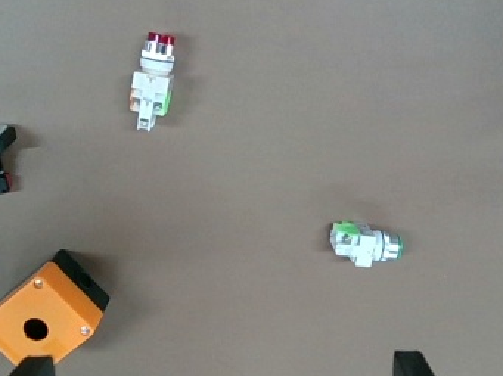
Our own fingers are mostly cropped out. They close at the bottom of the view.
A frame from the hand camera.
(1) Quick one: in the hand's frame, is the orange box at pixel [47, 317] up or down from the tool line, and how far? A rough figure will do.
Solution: Down by 4 inches
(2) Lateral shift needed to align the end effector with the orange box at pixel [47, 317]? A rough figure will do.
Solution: Left by 7 inches
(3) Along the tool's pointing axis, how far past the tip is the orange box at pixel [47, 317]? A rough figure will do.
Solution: 12 inches
